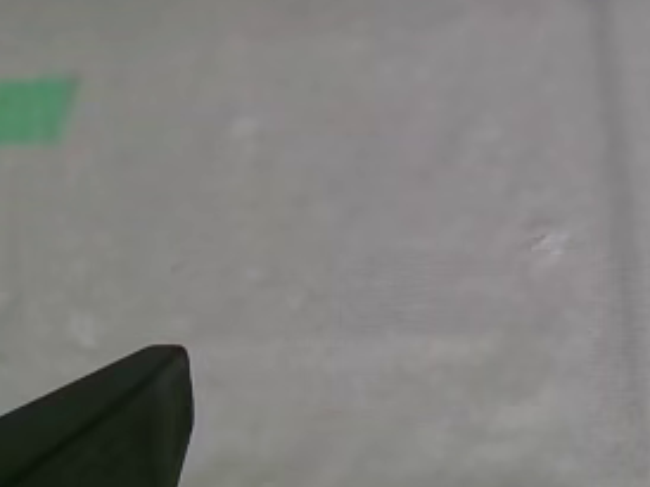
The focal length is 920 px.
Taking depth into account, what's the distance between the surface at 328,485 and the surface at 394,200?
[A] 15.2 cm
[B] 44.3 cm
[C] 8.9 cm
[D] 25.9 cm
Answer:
C
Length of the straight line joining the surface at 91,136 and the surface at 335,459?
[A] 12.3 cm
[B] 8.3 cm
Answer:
A
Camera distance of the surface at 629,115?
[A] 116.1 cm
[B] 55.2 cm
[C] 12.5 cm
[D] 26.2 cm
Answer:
D
